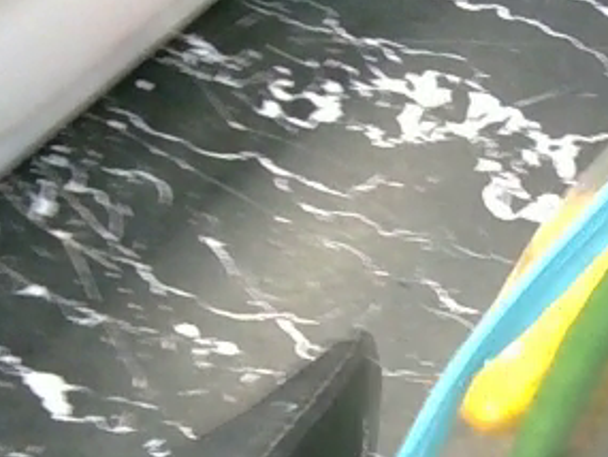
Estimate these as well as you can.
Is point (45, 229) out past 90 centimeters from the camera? No
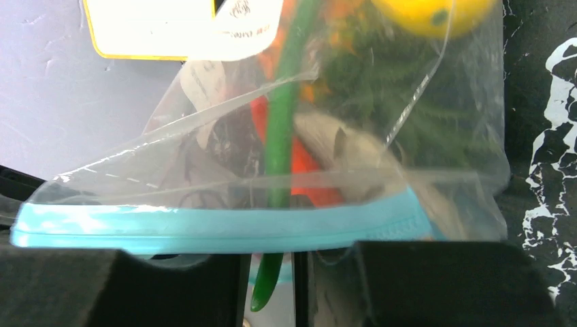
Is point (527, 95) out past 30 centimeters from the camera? No
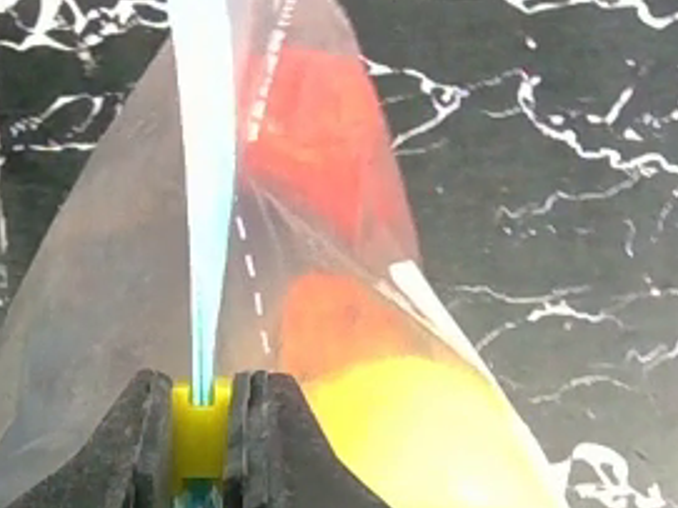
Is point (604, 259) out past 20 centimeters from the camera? Yes
